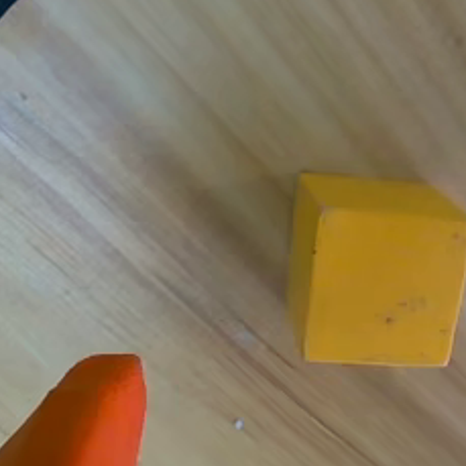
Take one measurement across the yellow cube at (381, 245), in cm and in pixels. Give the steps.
Actual size ≈ 5.1 cm
Edges: (372, 365), (386, 180)
Size in pixels = sqrt((386 - 372)^2 + (365 - 180)^2) = 186 px
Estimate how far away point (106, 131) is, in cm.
21.0
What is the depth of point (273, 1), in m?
0.204
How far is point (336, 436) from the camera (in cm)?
26.0
